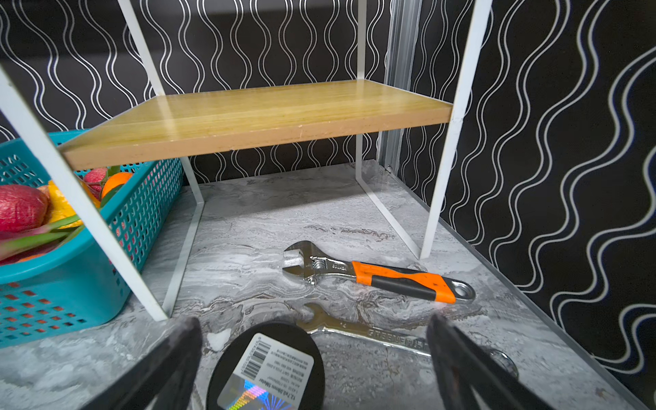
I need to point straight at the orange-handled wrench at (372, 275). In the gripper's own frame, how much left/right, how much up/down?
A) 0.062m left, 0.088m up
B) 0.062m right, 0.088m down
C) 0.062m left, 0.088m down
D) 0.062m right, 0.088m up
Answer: B
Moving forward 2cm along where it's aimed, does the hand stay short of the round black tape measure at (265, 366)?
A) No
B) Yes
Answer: B
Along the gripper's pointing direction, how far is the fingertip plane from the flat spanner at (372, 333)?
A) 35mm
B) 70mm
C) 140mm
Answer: B
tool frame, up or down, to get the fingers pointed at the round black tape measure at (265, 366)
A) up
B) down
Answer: B
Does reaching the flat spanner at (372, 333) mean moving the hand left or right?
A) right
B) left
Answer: A
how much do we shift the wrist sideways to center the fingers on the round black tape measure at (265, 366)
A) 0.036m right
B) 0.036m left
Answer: B
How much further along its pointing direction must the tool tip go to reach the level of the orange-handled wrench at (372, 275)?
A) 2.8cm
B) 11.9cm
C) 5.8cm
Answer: B
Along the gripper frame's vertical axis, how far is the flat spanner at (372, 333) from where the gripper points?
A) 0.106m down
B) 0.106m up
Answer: A
